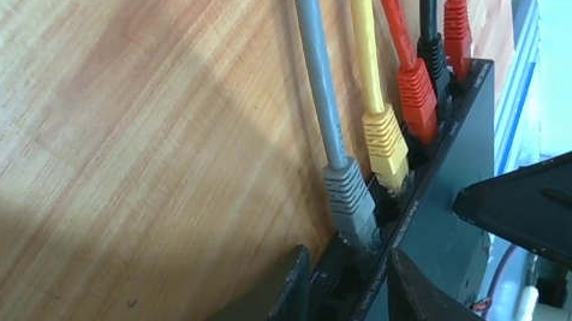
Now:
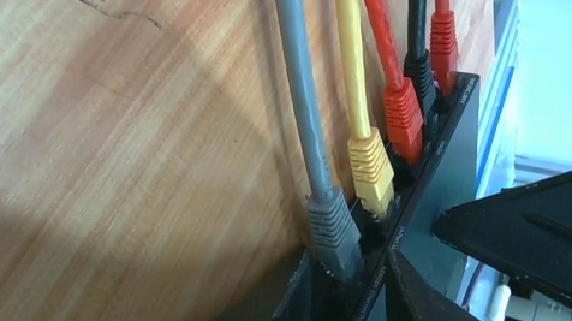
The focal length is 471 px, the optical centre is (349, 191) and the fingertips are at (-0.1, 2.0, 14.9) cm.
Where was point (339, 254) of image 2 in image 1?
[354, 221]
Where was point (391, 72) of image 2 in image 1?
[403, 52]
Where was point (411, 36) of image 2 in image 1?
[423, 20]
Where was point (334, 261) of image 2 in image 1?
[350, 228]
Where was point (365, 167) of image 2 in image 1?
[379, 141]
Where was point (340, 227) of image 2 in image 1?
[355, 195]
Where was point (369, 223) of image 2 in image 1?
[385, 198]
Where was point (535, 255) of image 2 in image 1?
[552, 229]
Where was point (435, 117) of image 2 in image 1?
[449, 99]
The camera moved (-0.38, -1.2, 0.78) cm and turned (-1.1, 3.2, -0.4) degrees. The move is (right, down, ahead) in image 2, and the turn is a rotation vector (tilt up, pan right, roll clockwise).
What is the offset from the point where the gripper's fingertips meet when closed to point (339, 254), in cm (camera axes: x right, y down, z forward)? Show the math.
Same point in image 1: (354, 221)
Lens distortion: small
Corrected for the turn = (354, 221) rotated by (1.1, -3.2, 0.4) degrees = (328, 212)
Shift in y = 212 - 254 = -42 px
Pixels from centre = 212 - 191 = 21 px
Depth = (focal length * move down - pixels from centre * move ahead) / shift = (471 * (-1.2) - 21 * 0.78) / (-42) = (-565.2 - 16.38) / (-42) = -581.58 / (-42) = 13.8 cm
Right of the camera = (x - centre x) * depth / focal length = (339 - 349) * 13.8 / 471 = -0.3 cm
Down from the camera = (y - centre y) * depth / focal length = (254 - 191) * 13.8 / 471 = 1.8 cm
From the fingertips = (right, down, depth) - fingertips = (-0.3, 1.8, 13.8) - (-0.1, 2.0, 14.9) = (-0.2, -0.2, -1.1) cm
Between the fingers? yes
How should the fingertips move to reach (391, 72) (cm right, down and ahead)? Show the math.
Same point in image 1: (403, 52)
Lens distortion: small
Corrected for the turn = (403, 52) rotated by (1.1, -3.2, 0.4) degrees = (378, 43)
Shift in y = 43 - 72 = -29 px
Pixels from centre = 43 - 191 = -148 px
Depth = (focal length * move down - pixels from centre * move ahead) / shift = (471 * (-1.2) - (-148) * 0.78) / (-29) = (-565.2 - (-115.44)) / (-29) = -449.76 / (-29) = 15.5 cm
Right of the camera = (x - centre x) * depth / focal length = (391 - 349) * 15.5 / 471 = 1.4 cm
Down from the camera = (y - centre y) * depth / focal length = (72 - 191) * 15.5 / 471 = -3.9 cm
From the fingertips = (right, down, depth) - fingertips = (1.4, -3.9, 15.5) - (-0.1, 2.0, 14.9) = (1.5, -5.9, 0.6) cm
Between the fingers? no
